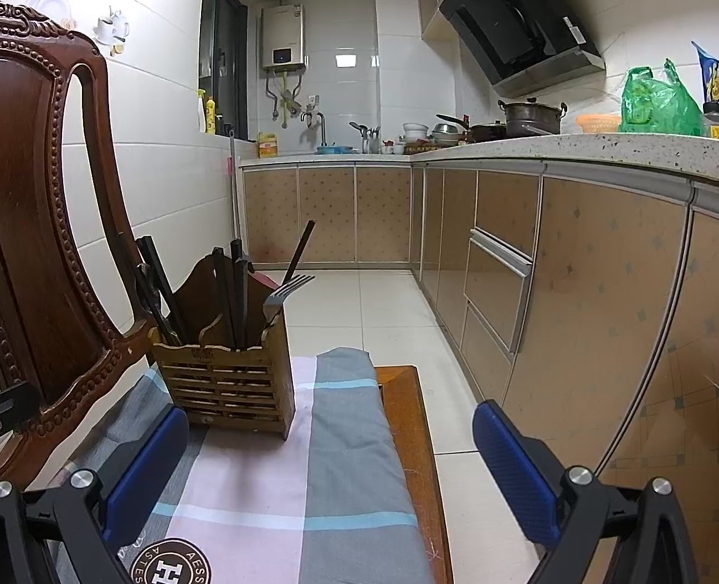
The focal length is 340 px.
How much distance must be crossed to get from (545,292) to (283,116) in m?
2.452

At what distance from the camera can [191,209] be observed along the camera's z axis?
1.414 meters

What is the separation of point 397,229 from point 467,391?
4.595 ft

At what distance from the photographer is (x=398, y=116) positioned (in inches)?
84.61

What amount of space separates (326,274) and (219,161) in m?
1.018

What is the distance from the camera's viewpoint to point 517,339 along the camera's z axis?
2.513 feet

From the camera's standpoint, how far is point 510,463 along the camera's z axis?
0.077m

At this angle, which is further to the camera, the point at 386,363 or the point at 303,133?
the point at 303,133

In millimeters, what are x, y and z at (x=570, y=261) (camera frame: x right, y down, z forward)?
(399, -61, 552)

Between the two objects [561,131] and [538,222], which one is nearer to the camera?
[538,222]

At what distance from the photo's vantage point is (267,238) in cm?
229.7

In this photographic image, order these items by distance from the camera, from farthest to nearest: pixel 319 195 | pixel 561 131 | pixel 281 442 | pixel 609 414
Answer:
1. pixel 319 195
2. pixel 561 131
3. pixel 609 414
4. pixel 281 442

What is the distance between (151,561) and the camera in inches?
7.26

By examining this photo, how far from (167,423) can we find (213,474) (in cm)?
28.5

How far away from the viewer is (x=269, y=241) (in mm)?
2305

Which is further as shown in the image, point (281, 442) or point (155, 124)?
point (155, 124)

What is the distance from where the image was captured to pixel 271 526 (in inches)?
9.55

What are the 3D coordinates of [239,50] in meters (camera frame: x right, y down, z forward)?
(-0.893, -1.916, 2.059)

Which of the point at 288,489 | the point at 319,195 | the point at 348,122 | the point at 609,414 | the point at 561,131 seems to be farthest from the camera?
the point at 348,122

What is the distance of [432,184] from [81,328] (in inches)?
62.38

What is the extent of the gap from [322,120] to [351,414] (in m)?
2.534

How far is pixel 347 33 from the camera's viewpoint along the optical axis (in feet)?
6.996

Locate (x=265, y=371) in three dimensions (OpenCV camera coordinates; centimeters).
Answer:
(-9.2, 7.8, 32.2)
